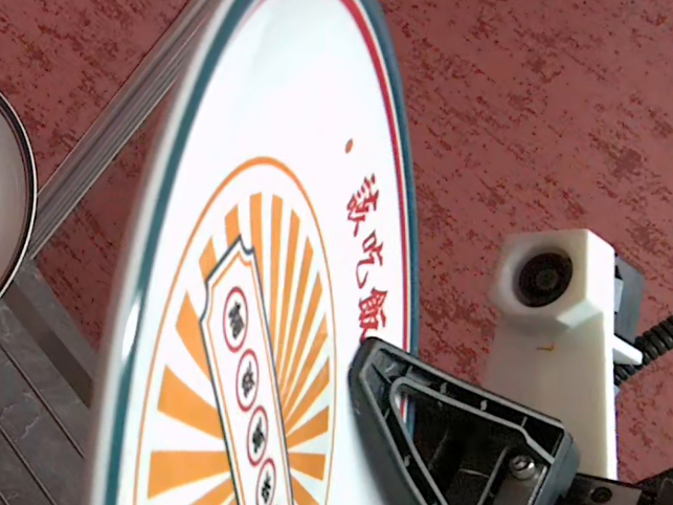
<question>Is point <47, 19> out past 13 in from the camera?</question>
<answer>yes</answer>
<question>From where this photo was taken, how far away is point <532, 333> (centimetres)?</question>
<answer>roughly 29.3 cm</answer>
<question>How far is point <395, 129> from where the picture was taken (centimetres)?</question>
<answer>roughly 20.3 cm</answer>
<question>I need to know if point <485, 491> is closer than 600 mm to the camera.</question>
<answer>yes</answer>
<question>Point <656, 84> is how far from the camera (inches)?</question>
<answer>roughly 29.4 in</answer>
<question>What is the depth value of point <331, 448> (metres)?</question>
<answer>roughly 0.192 m</answer>
